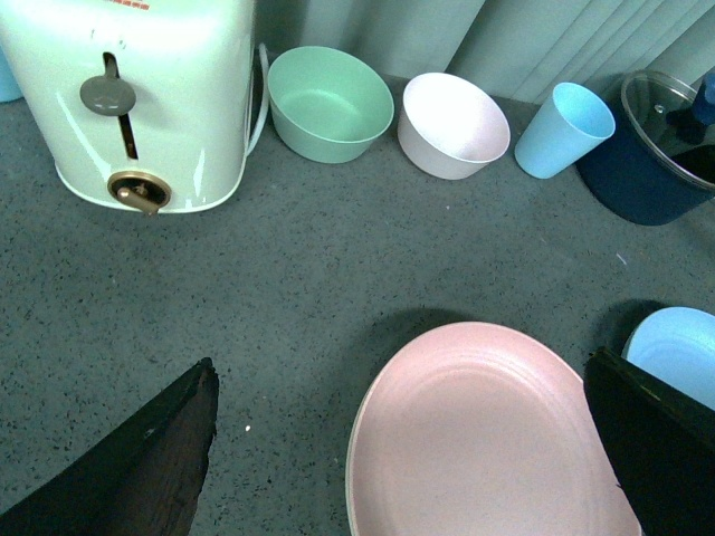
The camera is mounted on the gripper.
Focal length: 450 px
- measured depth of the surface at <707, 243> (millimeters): 548
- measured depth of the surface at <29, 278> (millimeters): 288
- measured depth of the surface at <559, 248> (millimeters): 462
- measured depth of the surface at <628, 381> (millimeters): 84
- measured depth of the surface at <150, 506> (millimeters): 69
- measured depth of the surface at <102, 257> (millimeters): 309
